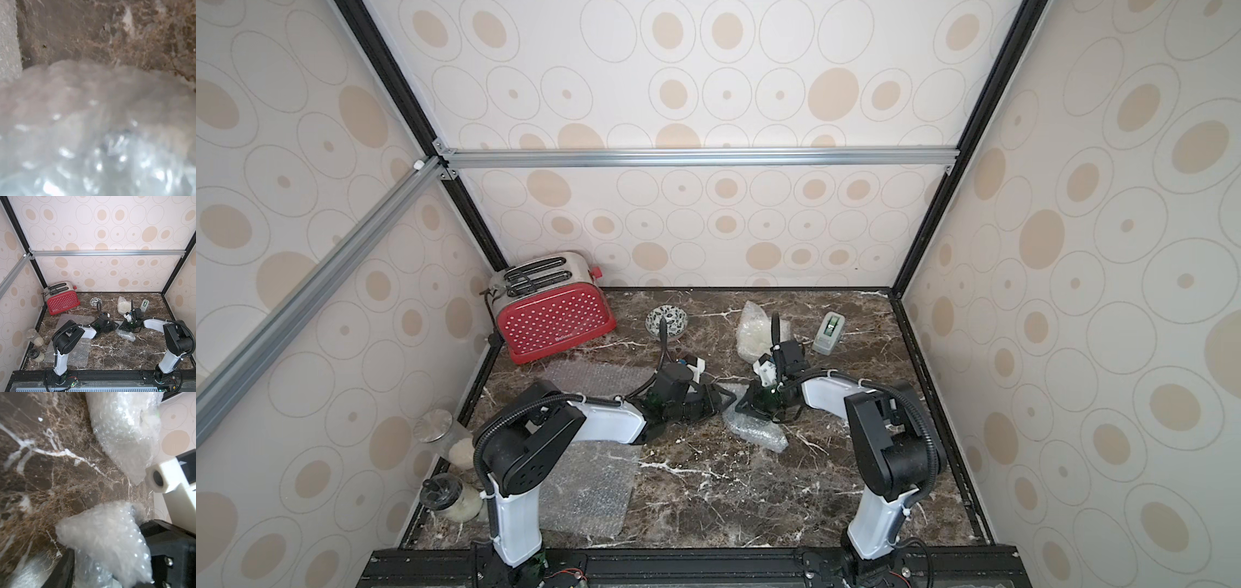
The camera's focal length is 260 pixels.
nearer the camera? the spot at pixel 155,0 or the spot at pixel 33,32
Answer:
The spot at pixel 155,0
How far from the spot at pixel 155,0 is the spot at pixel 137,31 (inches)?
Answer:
0.8 in
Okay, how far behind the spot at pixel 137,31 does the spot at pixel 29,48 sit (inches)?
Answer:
5.1 in
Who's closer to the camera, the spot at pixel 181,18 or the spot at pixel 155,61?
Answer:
The spot at pixel 181,18
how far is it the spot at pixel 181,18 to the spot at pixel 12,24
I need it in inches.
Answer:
7.8 in
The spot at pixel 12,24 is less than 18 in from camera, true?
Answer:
Yes
